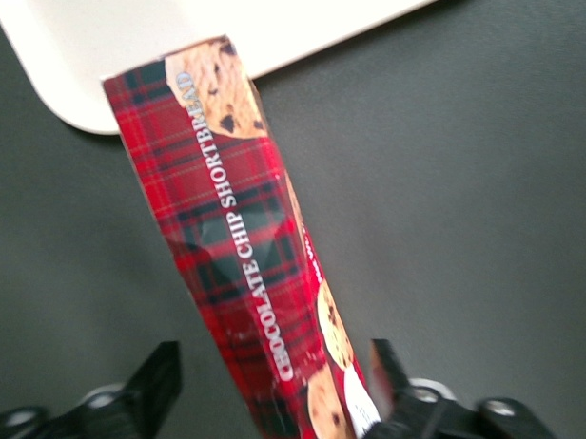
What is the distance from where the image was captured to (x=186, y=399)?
0.203m

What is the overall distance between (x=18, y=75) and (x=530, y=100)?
270mm

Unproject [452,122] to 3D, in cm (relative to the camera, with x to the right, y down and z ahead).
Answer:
(8.8, -5.4, 20.2)

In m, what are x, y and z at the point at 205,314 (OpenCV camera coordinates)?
(-0.027, 0.030, 0.115)

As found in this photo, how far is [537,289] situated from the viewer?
211mm

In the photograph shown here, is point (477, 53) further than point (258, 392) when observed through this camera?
Yes

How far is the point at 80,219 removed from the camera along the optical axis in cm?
19.3

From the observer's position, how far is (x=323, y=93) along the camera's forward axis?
197 mm

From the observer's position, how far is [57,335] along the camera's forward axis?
7.74 inches

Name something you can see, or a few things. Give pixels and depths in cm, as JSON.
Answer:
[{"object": "plaid box", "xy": [229, 231], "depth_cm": 11.1}]

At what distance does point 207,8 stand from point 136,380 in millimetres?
175

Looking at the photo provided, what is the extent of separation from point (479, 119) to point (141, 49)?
0.183 meters

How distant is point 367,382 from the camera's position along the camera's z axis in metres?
0.201

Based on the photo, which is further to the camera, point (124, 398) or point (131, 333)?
point (131, 333)

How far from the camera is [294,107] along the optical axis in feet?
0.644

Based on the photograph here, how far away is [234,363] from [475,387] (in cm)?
16.8

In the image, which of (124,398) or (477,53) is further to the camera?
(477,53)

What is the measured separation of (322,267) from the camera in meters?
0.202
